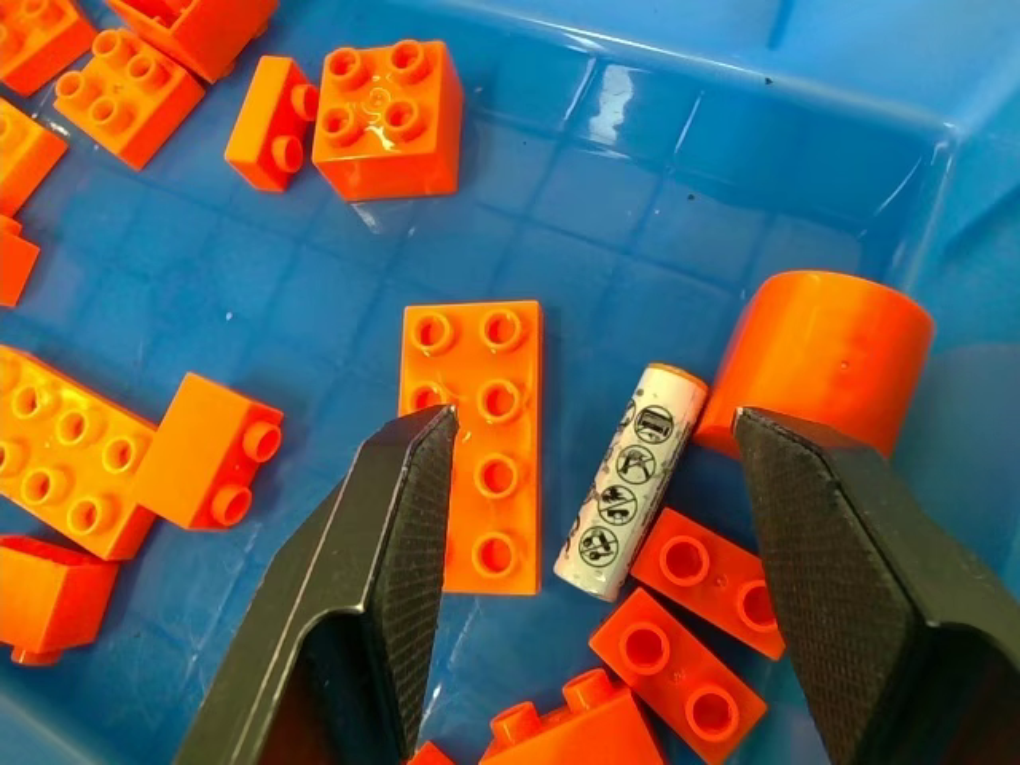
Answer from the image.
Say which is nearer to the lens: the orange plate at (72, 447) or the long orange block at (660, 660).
long orange block
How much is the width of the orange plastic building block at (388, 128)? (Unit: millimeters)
36
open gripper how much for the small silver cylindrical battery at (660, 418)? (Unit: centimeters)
1.4
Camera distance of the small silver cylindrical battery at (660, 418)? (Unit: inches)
5.1
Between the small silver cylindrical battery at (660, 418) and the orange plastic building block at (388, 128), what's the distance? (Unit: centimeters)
9.3
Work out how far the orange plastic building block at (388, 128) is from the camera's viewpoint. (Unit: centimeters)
14.9
